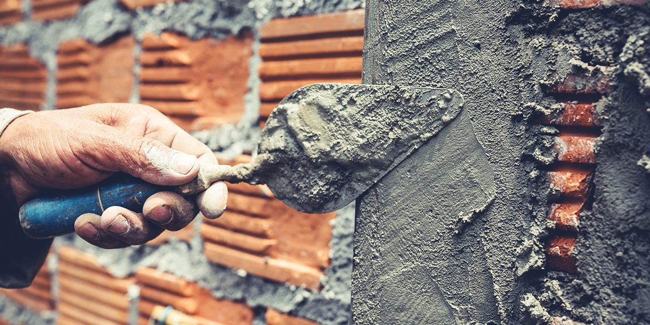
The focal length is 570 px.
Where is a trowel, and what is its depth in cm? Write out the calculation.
Pixel: (289, 155)
Opposite edges: (23, 226), (461, 106)
Size in pixels = √((461 − 23)² + (226 − 106)²) = 454 px
Physical size ≈ 28.5 cm
Depth = focal length × physical size / size in pixels = 570 × 28.5 / 454 = 35.8 cm
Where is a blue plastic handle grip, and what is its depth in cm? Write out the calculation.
Pixel: (81, 202)
Opposite edges: (20, 223), (169, 187)
Size in pixels = √((169 − 20)² + (223 − 187)²) = 153 px
Physical size ≈ 10.4 cm
Depth = focal length × physical size / size in pixels = 570 × 10.4 / 153 = 38.7 cm
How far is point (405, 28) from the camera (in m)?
0.345
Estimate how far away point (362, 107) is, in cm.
34.7
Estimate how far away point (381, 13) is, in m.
0.352
